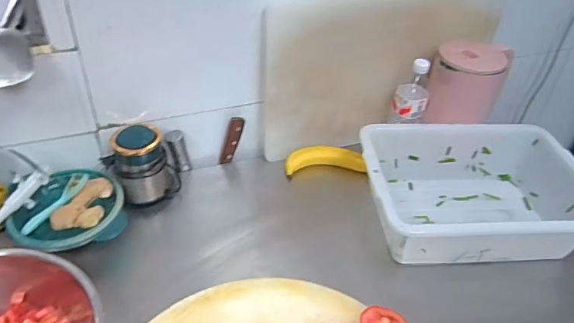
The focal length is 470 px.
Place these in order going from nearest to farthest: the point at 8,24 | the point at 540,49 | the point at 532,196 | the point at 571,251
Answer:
the point at 8,24 < the point at 571,251 < the point at 532,196 < the point at 540,49

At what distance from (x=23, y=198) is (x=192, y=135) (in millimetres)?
316

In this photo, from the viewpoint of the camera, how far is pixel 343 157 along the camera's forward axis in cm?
97.6

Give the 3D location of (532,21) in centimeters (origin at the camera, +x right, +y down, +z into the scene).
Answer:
(60.6, -34.4, 113.4)

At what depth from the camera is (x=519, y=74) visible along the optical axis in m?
1.23

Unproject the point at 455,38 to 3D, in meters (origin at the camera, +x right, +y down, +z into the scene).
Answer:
(0.365, -0.267, 1.001)

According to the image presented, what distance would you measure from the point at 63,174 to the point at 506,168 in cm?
87.6

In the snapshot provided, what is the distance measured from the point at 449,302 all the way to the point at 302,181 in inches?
14.11

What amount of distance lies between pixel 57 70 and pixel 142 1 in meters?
0.18

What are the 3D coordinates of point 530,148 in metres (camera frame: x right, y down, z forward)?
(0.489, -0.026, 0.937)

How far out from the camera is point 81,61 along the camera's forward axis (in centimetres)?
77.6

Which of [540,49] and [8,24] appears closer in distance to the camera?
[8,24]

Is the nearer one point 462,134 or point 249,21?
point 249,21

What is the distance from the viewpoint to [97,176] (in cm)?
86.2

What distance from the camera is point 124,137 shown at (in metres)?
0.85

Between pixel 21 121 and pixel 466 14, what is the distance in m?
0.90

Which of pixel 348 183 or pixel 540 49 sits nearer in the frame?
pixel 348 183

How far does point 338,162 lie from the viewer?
0.97 meters

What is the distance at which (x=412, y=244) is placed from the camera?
30.14 inches

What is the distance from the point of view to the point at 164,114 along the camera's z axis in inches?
35.25

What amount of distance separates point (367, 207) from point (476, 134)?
265mm

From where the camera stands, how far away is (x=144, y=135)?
0.86 meters

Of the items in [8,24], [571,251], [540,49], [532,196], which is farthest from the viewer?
[540,49]
